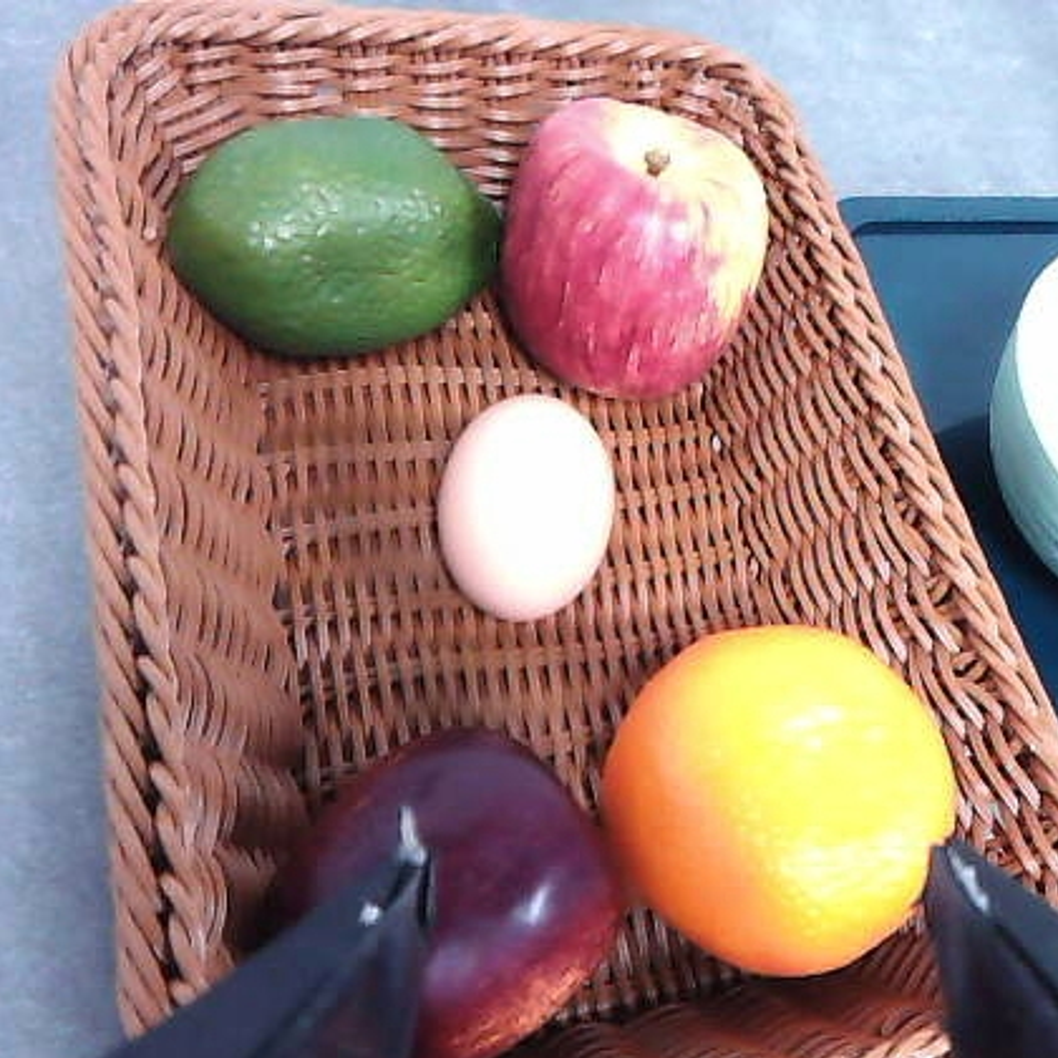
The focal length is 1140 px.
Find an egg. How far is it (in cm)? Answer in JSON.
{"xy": [527, 505], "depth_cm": 27.2}
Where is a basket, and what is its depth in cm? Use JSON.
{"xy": [139, 540], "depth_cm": 22.6}
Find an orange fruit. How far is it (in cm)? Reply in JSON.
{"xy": [779, 797], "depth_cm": 23.2}
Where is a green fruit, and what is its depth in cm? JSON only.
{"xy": [328, 233], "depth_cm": 27.9}
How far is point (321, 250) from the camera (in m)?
0.280
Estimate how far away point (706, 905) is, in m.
0.235
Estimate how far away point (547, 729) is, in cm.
29.0
